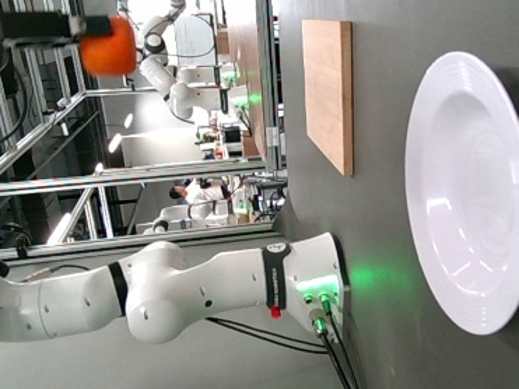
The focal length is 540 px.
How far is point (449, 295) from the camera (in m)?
0.468
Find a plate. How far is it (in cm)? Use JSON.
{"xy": [469, 210], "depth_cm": 46.2}
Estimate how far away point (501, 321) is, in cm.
37.5
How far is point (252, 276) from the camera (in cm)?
99.4
